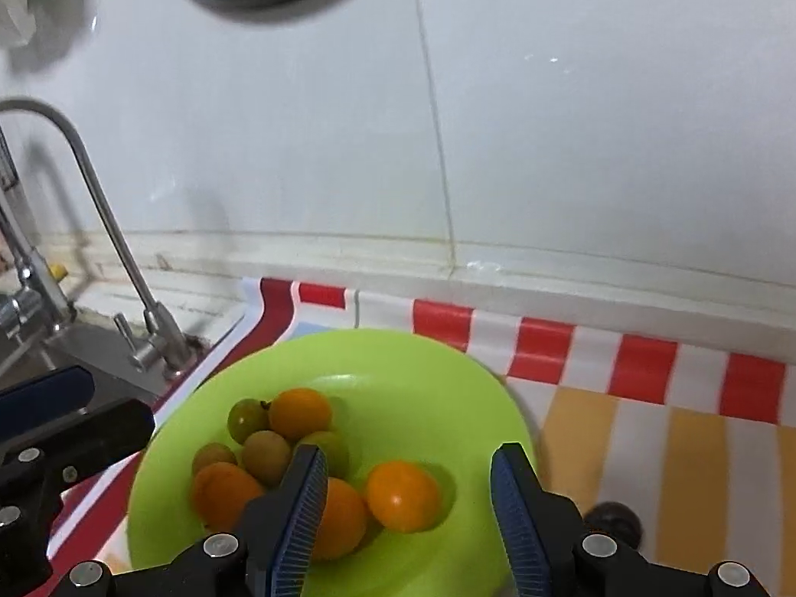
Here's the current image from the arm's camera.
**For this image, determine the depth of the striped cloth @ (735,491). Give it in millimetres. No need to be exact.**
188

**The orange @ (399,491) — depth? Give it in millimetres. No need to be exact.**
196

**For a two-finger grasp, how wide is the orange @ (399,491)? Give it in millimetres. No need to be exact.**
33

